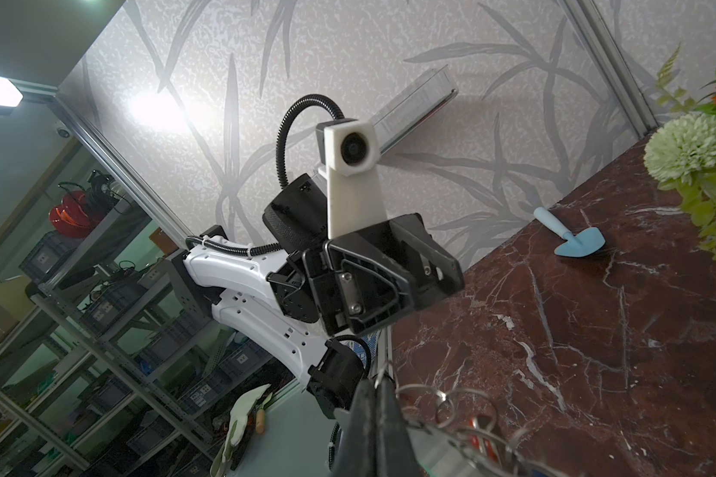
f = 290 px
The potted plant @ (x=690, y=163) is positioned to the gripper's right.
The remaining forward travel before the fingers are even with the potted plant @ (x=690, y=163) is 8.0 in.
